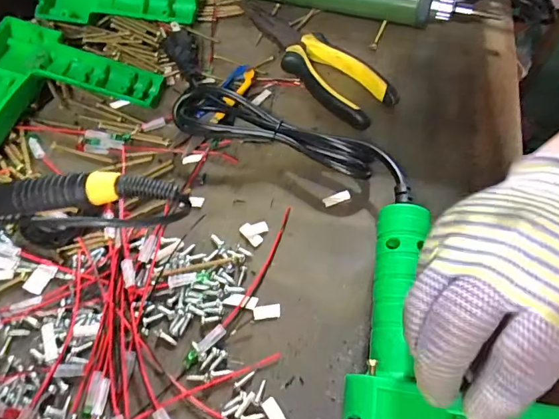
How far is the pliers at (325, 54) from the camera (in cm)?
39.8
